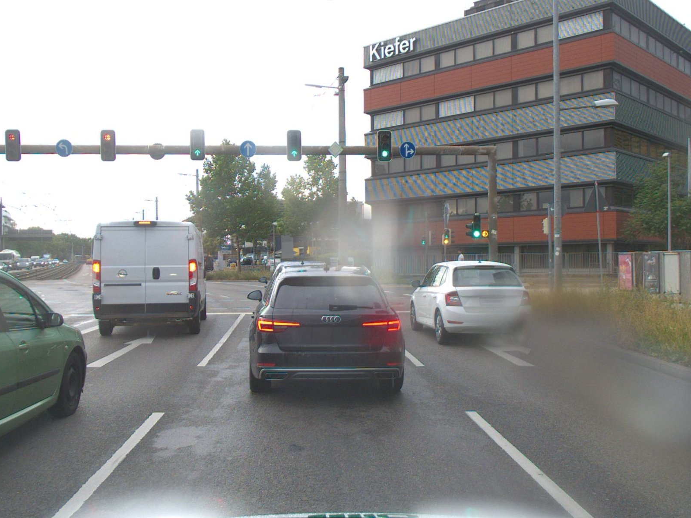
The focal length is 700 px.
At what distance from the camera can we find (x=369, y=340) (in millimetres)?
7389

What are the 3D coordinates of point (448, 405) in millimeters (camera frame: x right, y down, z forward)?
(1088, 1471, 7395)

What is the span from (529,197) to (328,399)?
49435mm

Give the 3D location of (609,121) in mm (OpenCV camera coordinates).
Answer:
(18538, -9207, 49572)

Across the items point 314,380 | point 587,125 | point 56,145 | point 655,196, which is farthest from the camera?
point 587,125

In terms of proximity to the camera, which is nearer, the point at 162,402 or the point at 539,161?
the point at 162,402

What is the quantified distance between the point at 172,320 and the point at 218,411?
24.4ft

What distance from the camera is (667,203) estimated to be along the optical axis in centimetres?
4485

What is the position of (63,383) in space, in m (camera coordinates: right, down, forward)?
(-2.64, 1.11, 6.48)

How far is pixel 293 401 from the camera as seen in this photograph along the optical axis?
7.21m

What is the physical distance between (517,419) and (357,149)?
1927cm

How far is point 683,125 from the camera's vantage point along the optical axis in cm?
6038

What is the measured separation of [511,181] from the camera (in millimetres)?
54575

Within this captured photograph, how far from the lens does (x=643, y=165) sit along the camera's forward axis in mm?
53169

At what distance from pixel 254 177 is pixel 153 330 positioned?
1692 inches

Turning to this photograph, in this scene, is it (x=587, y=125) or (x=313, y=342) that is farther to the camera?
(x=587, y=125)

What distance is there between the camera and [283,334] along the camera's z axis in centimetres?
737

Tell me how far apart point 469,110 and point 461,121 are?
1146 millimetres

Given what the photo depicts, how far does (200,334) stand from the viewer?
1423 cm

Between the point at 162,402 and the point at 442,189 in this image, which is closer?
the point at 162,402

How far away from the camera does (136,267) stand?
13.5m

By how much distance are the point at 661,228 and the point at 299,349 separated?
43952 millimetres

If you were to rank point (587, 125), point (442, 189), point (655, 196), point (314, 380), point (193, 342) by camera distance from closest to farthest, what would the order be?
point (314, 380) < point (193, 342) < point (655, 196) < point (587, 125) < point (442, 189)
